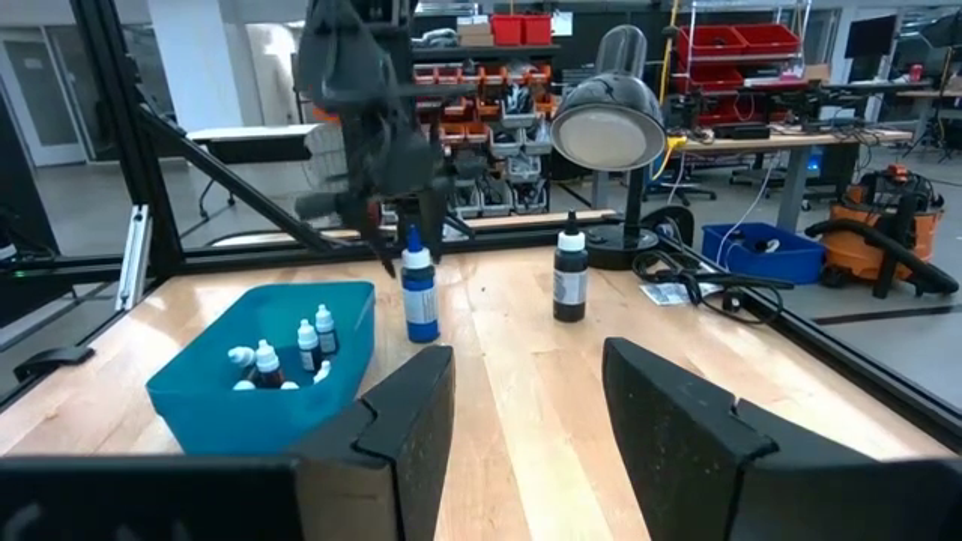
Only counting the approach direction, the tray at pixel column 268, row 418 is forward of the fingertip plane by 17.5 cm.
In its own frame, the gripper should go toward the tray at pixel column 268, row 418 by 15.6 cm left and 15.1 cm down.
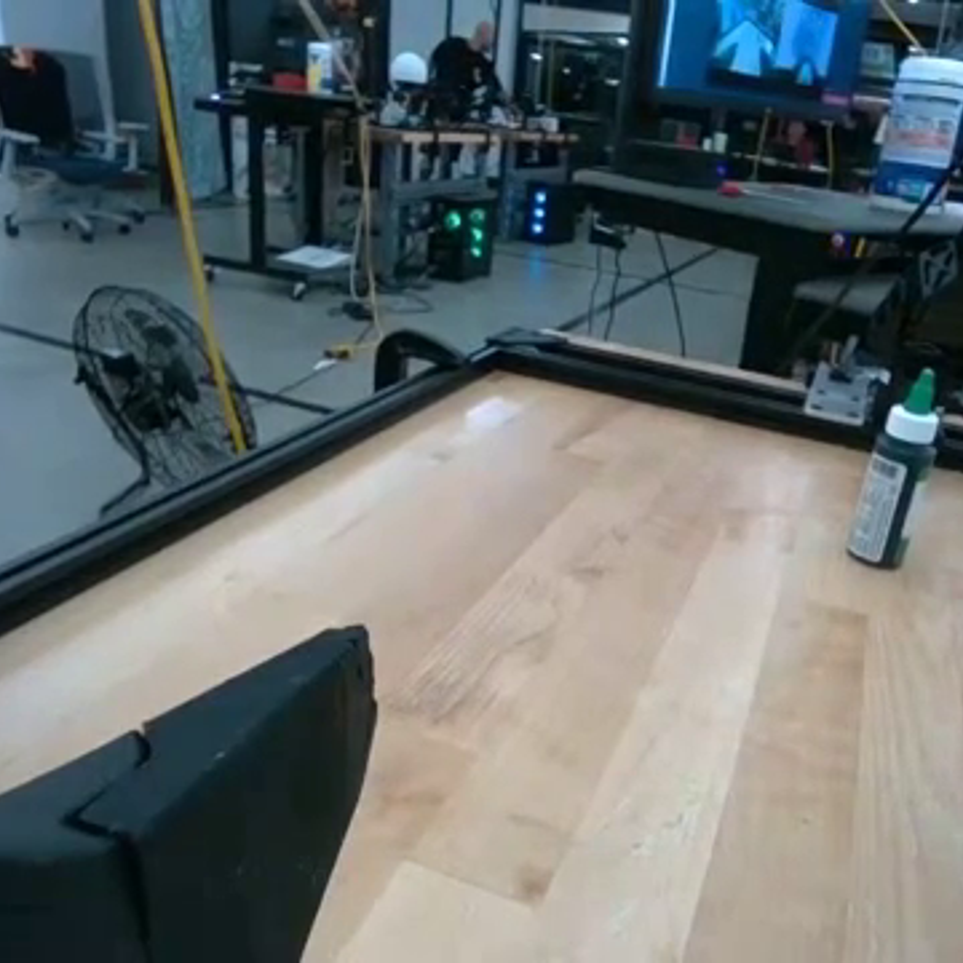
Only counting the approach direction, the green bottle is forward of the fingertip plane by 39.3 cm.
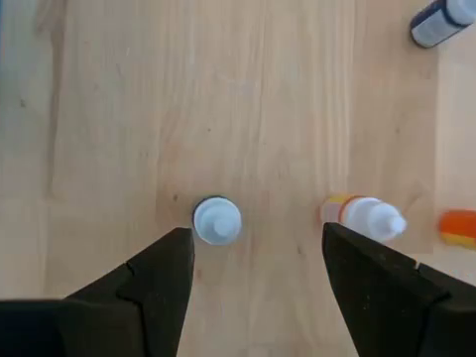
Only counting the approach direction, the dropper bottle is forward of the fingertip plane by 2.3 cm.
